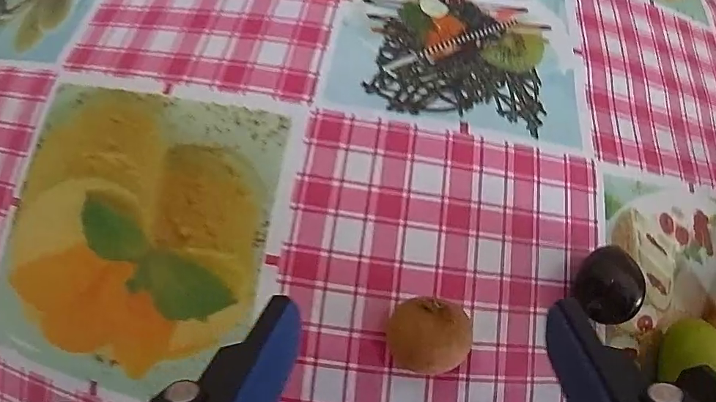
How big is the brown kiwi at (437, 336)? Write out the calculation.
True span ≈ 2.7 cm
Edge pixels: (385, 336), (473, 336)
Apparent span = 473 - 385 = 88 px
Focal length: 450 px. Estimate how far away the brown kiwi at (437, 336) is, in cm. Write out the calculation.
Distance from the camera = focal length × true span / apparent span = 450 × 2.7 / 88 = 13.8 cm
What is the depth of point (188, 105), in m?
0.162
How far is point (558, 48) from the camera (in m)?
0.215
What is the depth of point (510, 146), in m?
0.185
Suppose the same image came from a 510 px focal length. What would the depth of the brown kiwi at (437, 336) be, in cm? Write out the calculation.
Distance from the camera = focal length × true span / apparent span = 510 × 2.7 / 88 = 15.6 cm
